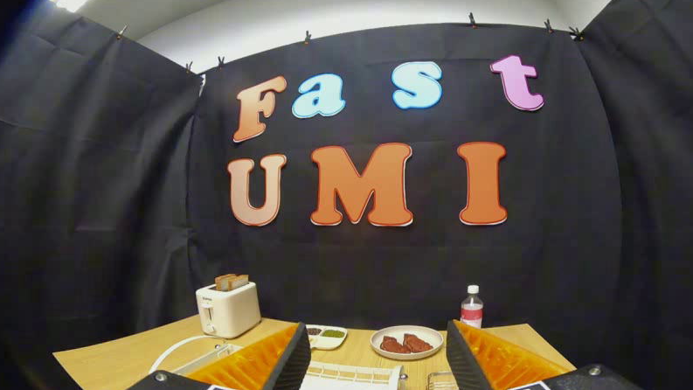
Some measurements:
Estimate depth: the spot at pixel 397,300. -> 0.826 metres
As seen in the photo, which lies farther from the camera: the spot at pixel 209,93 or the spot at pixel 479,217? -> the spot at pixel 209,93
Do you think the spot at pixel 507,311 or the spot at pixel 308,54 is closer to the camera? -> the spot at pixel 507,311
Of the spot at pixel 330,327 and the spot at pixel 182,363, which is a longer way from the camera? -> the spot at pixel 330,327
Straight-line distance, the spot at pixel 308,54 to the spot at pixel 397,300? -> 1.171 metres
